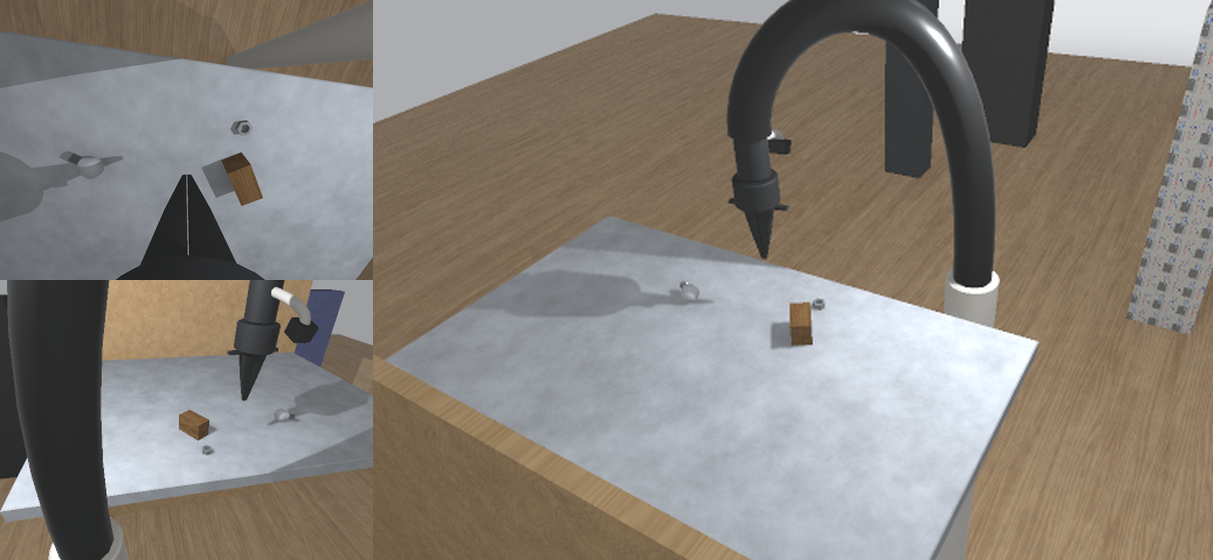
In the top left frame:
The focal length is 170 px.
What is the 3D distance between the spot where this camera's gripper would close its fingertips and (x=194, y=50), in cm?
105.7

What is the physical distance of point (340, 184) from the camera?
0.964 feet

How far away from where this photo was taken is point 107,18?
0.978 meters

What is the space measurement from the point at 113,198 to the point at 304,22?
1349 millimetres

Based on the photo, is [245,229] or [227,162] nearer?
[227,162]

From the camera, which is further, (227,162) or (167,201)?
(167,201)

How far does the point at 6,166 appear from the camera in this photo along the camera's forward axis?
26.7 cm

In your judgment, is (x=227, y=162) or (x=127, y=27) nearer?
(x=227, y=162)

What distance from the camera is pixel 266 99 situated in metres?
0.239

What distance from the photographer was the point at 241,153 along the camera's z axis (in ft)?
0.868

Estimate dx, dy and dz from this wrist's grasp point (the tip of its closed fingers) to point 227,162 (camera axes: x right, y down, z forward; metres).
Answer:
(0.062, -0.002, 0.090)

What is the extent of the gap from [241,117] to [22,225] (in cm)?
42.7

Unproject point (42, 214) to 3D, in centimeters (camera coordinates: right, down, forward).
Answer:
(-25.6, 13.3, 30.2)

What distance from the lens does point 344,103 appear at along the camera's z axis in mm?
243

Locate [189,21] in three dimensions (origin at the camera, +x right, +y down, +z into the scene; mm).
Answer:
(20, -690, 993)

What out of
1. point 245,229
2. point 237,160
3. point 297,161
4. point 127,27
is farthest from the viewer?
point 127,27

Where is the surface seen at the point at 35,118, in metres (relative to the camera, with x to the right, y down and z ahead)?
(-0.213, -0.030, 0.241)

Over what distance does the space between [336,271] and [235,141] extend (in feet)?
1.329

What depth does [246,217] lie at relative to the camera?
31.6 centimetres

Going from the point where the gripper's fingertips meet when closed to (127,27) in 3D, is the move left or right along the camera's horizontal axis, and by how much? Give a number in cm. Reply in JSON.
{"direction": "left", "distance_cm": 34.4}

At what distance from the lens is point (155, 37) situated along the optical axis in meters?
1.017

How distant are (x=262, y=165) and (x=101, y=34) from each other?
1.167 meters

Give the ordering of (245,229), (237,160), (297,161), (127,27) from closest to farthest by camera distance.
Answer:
(237,160) < (297,161) < (245,229) < (127,27)

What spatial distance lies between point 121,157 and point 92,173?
45 millimetres

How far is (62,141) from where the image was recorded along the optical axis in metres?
0.254

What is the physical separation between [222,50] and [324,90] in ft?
3.111

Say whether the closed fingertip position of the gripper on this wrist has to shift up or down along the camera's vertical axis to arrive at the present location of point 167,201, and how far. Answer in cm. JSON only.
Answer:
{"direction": "down", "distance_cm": 7.3}
